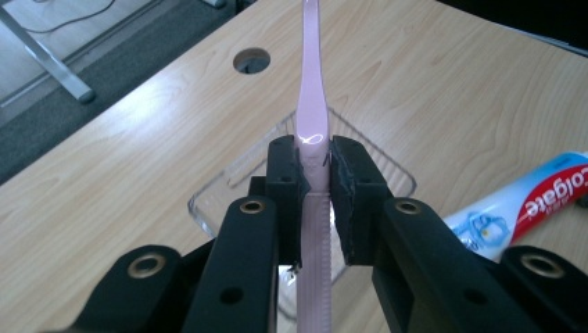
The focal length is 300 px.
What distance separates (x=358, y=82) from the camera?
36.1 centimetres

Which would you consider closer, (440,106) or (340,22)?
(440,106)

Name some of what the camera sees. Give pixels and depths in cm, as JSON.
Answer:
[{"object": "toothbrush handle", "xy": [309, 110], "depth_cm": 10.2}, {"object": "toothpaste tube", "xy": [527, 204], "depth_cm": 24.6}, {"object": "box", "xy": [208, 201], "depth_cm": 29.9}]

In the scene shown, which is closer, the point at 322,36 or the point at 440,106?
the point at 440,106

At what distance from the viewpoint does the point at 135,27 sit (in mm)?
1392

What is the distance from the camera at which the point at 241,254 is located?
6.1cm

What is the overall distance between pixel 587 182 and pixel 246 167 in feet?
0.995

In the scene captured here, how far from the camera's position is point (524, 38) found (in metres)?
0.379

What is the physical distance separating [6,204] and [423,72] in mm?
485

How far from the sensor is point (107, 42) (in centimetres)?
135.2

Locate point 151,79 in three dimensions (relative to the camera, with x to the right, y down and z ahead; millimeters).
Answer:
(-183, -112, 384)

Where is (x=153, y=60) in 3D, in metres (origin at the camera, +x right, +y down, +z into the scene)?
(-0.603, -0.455, 1.282)

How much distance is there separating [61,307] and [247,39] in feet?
1.180

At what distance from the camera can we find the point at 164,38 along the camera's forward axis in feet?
4.408

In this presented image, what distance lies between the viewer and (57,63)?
1.262 m

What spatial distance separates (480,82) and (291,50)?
232mm

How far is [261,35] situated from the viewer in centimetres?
41.2

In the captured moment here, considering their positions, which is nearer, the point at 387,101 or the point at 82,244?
the point at 82,244
